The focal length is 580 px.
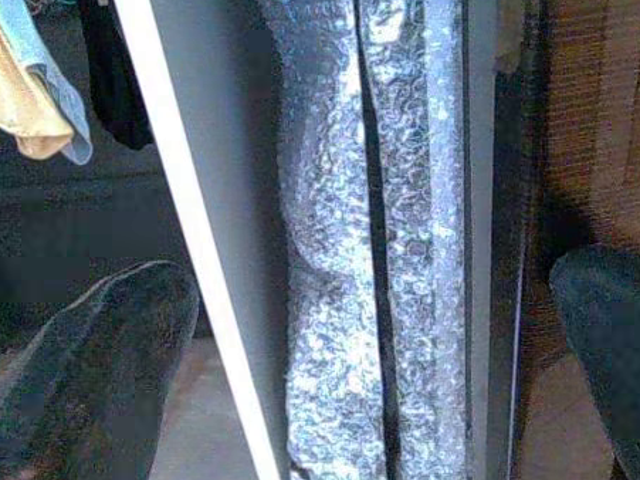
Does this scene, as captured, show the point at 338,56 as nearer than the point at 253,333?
Yes

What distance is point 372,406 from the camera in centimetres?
35.5

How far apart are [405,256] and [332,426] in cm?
14.3

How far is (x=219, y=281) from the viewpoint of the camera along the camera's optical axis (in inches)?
15.08

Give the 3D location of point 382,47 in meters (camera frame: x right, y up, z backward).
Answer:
(0.028, 0.088, -0.261)

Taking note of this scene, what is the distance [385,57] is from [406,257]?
0.104 meters

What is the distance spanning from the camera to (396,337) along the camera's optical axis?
327 millimetres

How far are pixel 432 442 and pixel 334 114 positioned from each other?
205 mm

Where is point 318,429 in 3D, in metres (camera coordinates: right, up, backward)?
(-0.001, -0.128, -0.394)

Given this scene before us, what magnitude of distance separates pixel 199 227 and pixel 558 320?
28.4 cm

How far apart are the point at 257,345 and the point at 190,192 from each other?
0.140 meters

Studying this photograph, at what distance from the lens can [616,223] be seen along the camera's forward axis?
0.099 m

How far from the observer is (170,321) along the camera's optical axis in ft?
0.296

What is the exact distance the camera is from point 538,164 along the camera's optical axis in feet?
0.320

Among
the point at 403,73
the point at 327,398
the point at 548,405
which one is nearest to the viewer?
the point at 548,405

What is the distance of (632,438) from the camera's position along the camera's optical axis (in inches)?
3.08

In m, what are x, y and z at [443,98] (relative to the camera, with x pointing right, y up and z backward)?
(0.058, 0.067, -0.271)

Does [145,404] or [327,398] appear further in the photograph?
[327,398]

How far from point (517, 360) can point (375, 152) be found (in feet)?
0.643

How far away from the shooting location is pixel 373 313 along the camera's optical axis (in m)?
0.335

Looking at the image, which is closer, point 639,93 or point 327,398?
point 639,93

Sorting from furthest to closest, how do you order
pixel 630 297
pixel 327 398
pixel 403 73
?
pixel 327 398
pixel 403 73
pixel 630 297

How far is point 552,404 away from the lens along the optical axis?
0.374 ft
